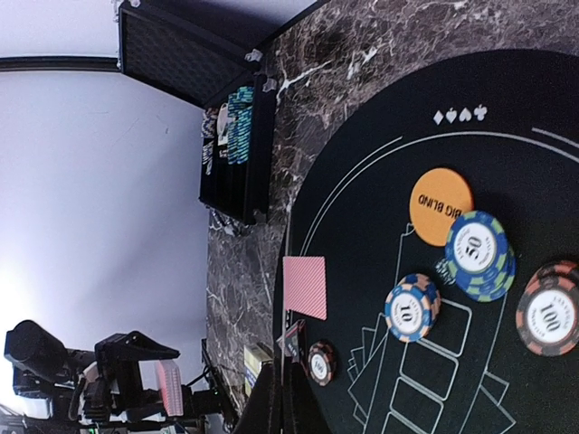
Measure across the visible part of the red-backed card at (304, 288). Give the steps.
Actual span ~ 6.4 cm
Endpoints: (304, 257), (304, 314)
Span in pixels = 314 - 257 = 57 px
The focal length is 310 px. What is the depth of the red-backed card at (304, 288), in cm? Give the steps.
Distance from the camera = focal length * actual span / span in pixels = 310 * 6.4 / 57 = 34.8 cm
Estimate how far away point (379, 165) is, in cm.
23.2
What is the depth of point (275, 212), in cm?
40.4
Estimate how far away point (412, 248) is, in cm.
20.2
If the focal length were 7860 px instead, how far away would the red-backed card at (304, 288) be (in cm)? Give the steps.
Distance from the camera = focal length * actual span / span in pixels = 7860 * 6.4 / 57 = 882.5 cm
